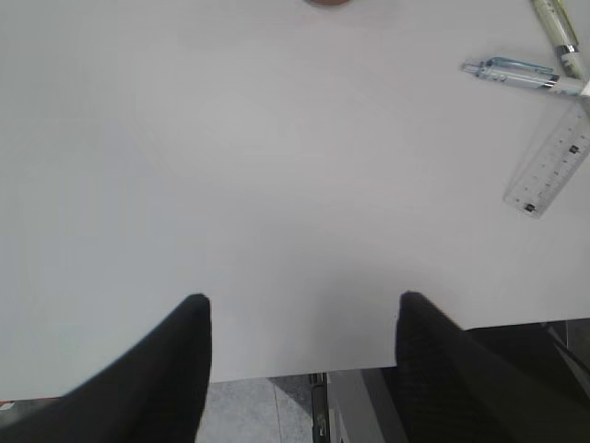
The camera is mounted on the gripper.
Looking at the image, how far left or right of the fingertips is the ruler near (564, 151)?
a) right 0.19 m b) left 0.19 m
a
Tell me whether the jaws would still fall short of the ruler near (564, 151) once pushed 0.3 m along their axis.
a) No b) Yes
a
